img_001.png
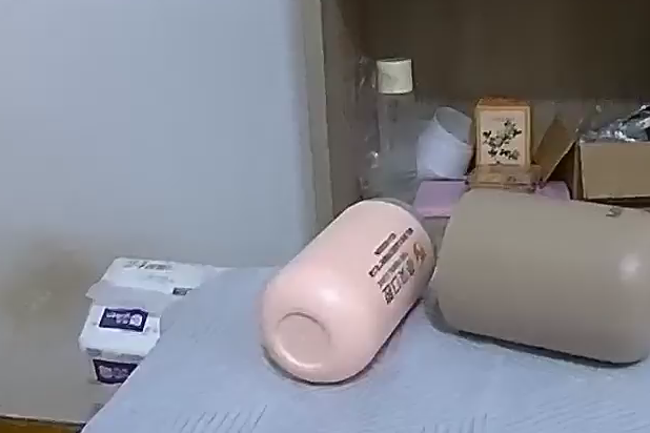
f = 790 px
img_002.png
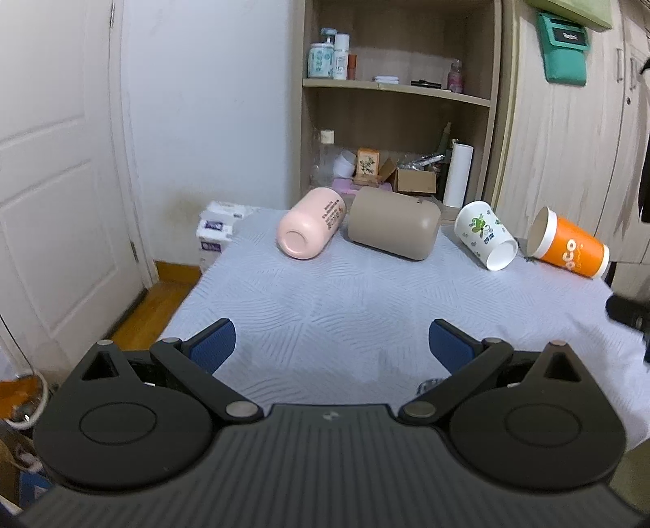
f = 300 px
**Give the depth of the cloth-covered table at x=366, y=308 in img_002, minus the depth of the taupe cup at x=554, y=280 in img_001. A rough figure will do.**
-72mm

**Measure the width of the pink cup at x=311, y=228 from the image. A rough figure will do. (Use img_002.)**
Approx. 60mm

